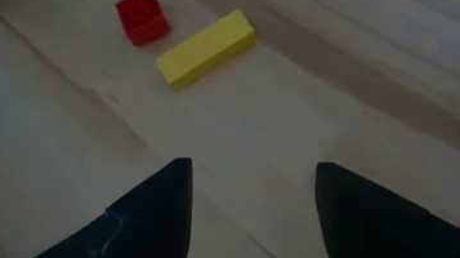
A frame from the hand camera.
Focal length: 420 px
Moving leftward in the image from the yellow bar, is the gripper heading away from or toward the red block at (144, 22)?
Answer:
toward
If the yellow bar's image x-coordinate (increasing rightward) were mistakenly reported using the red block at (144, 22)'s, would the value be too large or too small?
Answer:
too small
